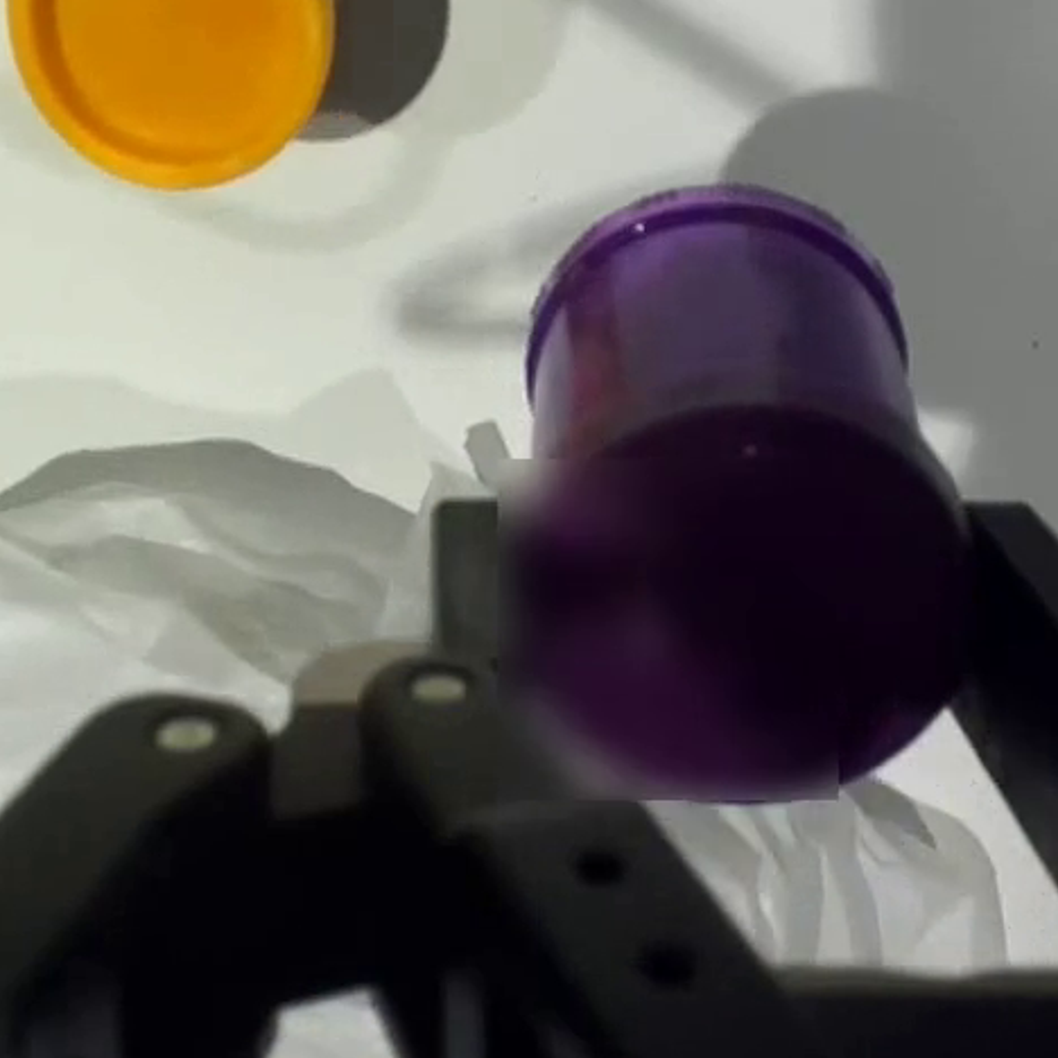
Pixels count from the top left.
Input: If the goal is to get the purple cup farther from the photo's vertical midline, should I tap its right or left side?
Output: left
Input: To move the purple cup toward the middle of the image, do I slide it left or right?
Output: left
